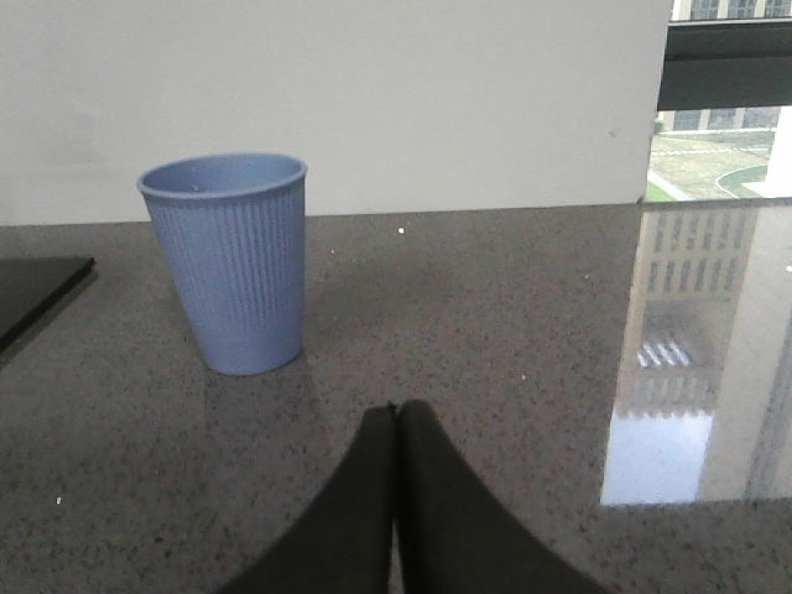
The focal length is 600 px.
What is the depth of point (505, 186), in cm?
55.3
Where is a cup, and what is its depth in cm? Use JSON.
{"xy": [227, 213], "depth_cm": 26.8}
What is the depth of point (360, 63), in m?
0.506
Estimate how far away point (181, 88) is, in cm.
51.2
